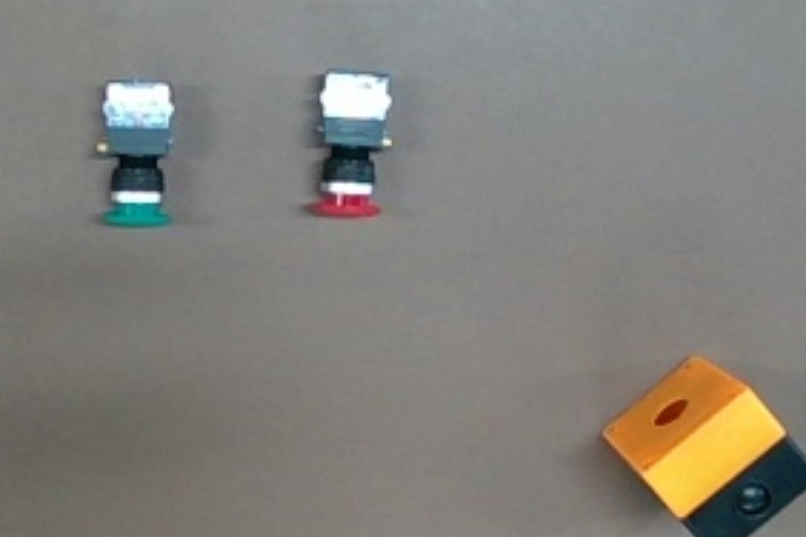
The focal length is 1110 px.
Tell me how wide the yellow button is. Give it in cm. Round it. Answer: 7
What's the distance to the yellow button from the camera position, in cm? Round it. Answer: 57
